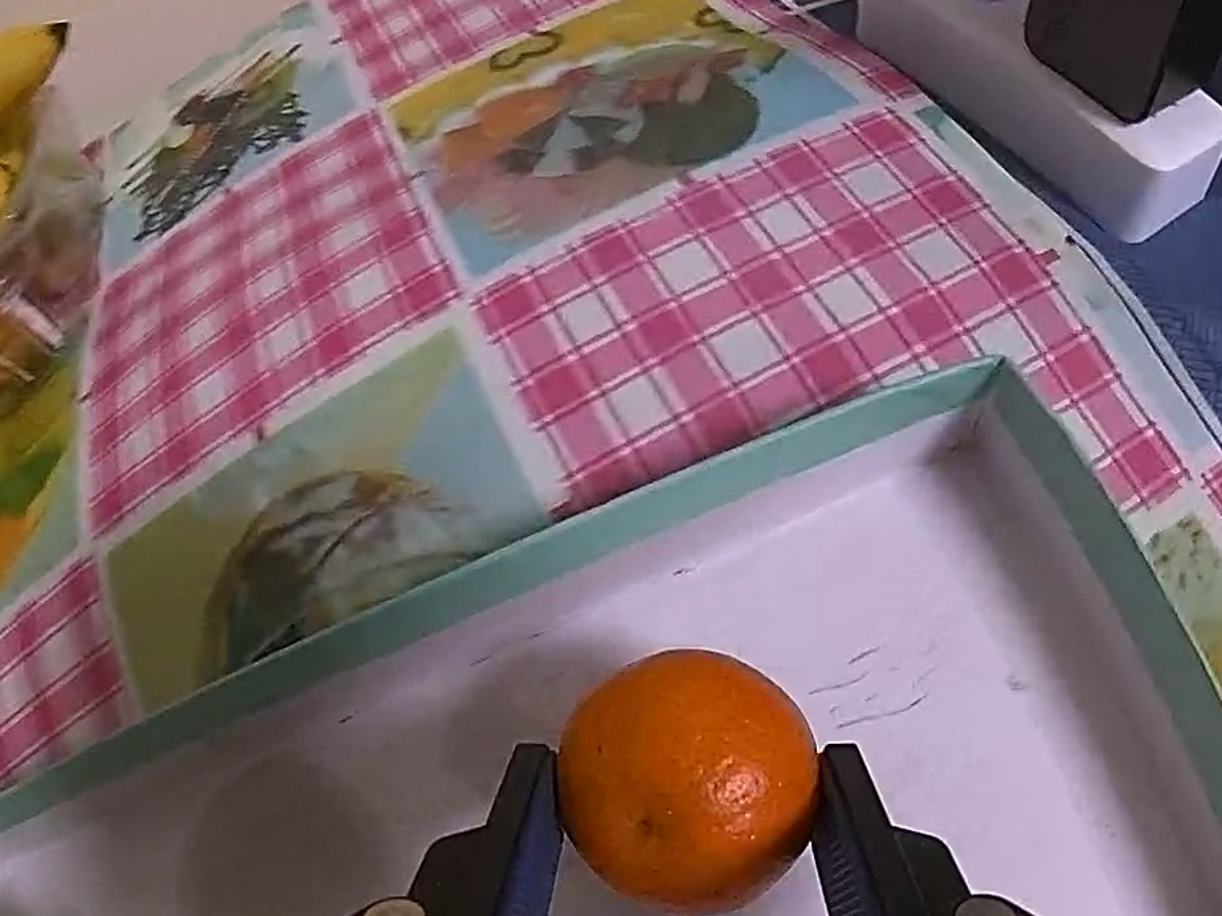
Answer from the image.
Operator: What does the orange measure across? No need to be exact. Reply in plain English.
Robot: 37 mm, roughly.
